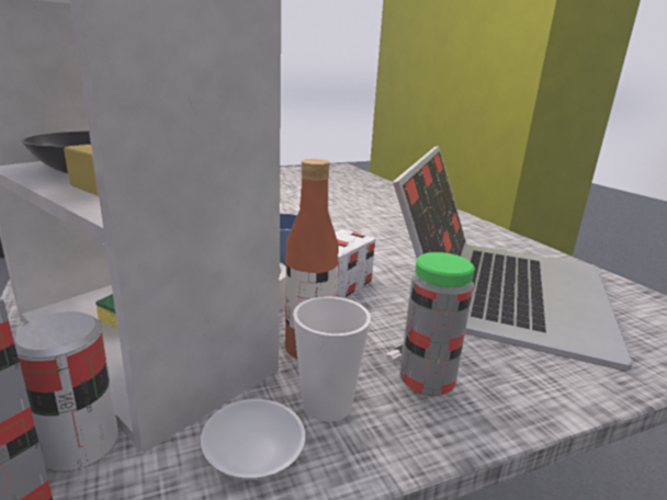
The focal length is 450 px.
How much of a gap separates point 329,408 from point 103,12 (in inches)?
14.62

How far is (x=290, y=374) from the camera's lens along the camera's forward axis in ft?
1.67

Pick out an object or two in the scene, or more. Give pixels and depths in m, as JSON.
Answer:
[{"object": "can", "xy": [68, 388], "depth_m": 0.335}, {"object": "cup", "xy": [329, 354], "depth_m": 0.406}, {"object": "bottle", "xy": [311, 247], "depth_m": 0.483}]

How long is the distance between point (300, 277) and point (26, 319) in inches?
14.46

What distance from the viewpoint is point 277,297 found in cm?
47.6

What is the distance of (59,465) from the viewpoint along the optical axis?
1.169 ft

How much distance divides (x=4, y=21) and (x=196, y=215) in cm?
35.1

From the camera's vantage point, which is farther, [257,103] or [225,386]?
[225,386]

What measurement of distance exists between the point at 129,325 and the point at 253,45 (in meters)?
0.25

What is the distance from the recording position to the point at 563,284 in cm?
75.1

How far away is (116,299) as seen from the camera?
0.34 metres

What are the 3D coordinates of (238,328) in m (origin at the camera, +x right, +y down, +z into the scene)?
(-0.095, 0.078, 0.442)

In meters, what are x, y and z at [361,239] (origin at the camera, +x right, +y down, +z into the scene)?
(0.042, -0.016, 0.713)

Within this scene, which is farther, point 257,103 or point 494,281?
point 494,281

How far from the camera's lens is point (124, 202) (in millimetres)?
313

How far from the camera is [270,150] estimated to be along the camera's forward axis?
41.2cm

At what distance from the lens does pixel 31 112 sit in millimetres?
511
